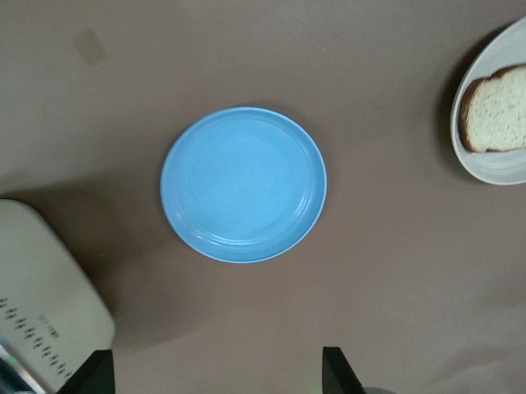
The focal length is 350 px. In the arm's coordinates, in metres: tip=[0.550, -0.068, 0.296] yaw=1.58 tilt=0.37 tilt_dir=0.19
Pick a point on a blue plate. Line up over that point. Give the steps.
Blue plate: pixel (244, 184)
Spot straight below the gripper: (216, 169)
Gap right in the picture ~ 0.034 m
Gap up in the picture ~ -0.021 m
Picture right, in the arm's axes = (cos(yaw), sin(yaw)) = (cos(1.58), sin(1.58)) = (-0.009, 1.000)
Picture up, in the arm's axes = (-sin(yaw), cos(yaw)) = (-1.000, -0.009)
Move = gap right * picture right + gap up * picture up = 0.034 * (-0.009, 1.000) + (-0.021) * (-1.000, -0.009) = (0.021, 0.034) m
Target = tip + move = (0.550, -0.068) + (0.021, 0.034) = (0.571, -0.034) m
Length of the move = sqrt(0.021**2 + 0.034**2) = 0.040 m
Already lined up (within 0.02 m)? 0.040 >= 0.02, so no
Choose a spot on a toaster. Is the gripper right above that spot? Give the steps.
Toaster: pixel (13, 300)
Spot straight below the gripper: (216, 169)
Gap right in the picture ~ -0.198 m
Gap up in the picture ~ -0.081 m
Picture right, in the arm's axes = (cos(yaw), sin(yaw)) = (cos(1.58), sin(1.58)) = (-0.009, 1.000)
Picture up, in the arm's axes = (-sin(yaw), cos(yaw)) = (-1.000, -0.009)
Move = gap right * picture right + gap up * picture up = -0.198 * (-0.009, 1.000) + (-0.081) * (-1.000, -0.009) = (0.083, -0.197) m
Target = tip + move = (0.550, -0.068) + (0.083, -0.197) = (0.633, -0.265) m
Length of the move = sqrt(0.083**2 + (-0.197)**2) = 0.214 m
Lined up (within 0.02 m)? 0.214 >= 0.02, so no
